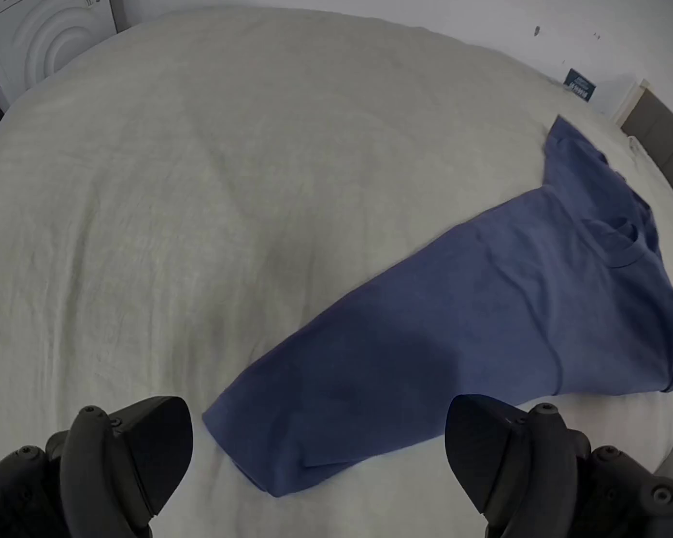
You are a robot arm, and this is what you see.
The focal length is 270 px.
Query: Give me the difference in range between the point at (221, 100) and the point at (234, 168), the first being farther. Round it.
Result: around 4 cm
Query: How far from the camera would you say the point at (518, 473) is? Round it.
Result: around 5 cm
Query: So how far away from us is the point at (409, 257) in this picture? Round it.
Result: around 17 cm
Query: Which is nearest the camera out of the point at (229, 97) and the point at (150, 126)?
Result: the point at (150, 126)
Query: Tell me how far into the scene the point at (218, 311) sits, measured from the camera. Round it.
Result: around 14 cm
